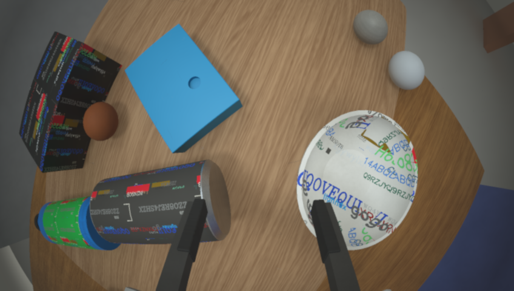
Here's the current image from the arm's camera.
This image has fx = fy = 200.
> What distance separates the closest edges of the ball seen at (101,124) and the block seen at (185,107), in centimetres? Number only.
4
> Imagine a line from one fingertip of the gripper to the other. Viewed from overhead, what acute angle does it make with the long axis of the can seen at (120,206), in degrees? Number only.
11
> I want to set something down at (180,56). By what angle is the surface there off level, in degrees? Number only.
0
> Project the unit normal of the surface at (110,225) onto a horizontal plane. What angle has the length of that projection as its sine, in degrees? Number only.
10
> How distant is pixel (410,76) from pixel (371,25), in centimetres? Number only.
6
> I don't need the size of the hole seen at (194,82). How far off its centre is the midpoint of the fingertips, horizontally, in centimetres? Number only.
11
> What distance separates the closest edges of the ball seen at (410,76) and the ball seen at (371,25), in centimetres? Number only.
2
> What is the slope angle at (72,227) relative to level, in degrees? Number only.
8
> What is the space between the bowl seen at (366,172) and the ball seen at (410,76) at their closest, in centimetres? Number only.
5
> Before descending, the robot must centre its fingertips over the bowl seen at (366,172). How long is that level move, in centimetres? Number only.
9
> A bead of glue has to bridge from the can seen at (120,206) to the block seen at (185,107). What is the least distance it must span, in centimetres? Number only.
1
